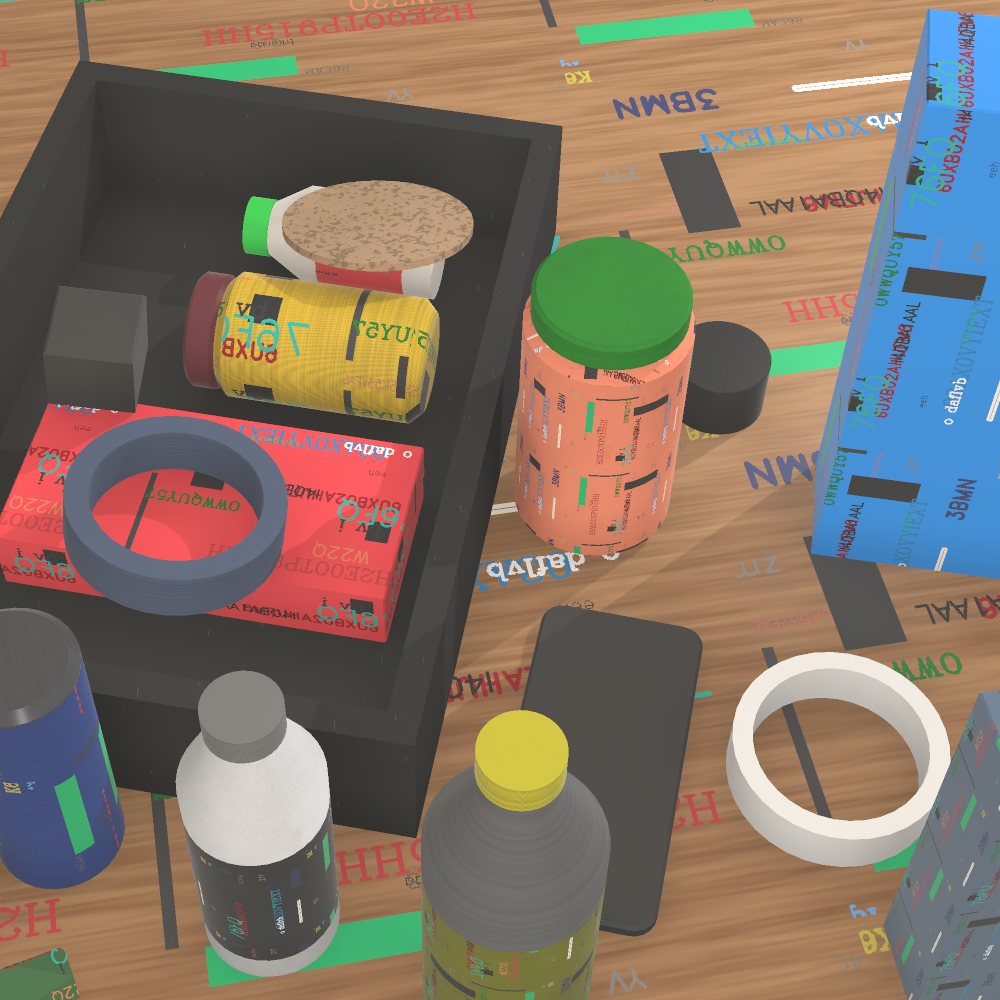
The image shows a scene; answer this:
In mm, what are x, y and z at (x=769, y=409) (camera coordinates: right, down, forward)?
(137, -46, 960)

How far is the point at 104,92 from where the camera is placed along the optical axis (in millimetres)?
998

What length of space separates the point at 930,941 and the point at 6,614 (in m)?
0.373

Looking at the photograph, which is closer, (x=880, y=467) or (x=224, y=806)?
(x=224, y=806)

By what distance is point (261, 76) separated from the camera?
3.654 feet

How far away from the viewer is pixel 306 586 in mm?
836

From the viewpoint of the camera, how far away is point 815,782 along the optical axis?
2.704 ft

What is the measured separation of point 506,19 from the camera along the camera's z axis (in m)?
1.154

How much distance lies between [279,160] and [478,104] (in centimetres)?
14.7

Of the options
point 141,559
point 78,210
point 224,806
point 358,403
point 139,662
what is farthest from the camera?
point 78,210

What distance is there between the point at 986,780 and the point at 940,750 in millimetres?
164

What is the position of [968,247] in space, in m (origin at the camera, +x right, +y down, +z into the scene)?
(0.184, -0.099, 0.739)

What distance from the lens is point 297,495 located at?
867 mm

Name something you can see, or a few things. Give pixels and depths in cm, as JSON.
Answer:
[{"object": "bottle", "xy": [513, 871], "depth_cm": 62.1}, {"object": "coaster", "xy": [377, 226], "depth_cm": 93.5}]

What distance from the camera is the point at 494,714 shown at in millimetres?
842

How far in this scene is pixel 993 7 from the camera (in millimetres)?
1174

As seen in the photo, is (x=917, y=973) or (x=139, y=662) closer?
(x=917, y=973)

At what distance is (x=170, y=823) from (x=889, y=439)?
35.4 cm
